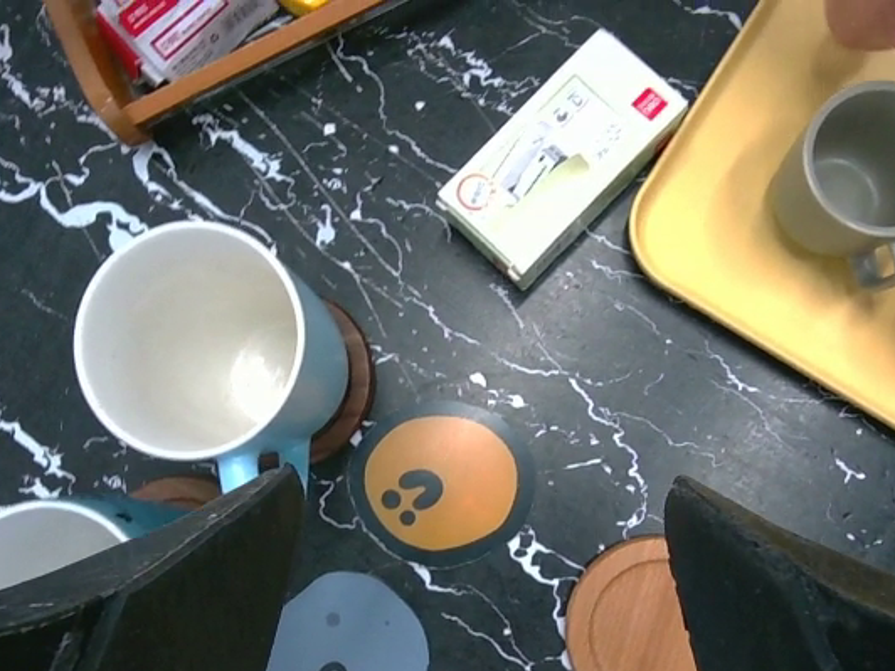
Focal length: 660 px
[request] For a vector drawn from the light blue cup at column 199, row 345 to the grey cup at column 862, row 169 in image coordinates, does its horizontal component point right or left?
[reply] right
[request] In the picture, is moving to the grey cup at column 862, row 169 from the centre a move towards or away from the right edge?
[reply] towards
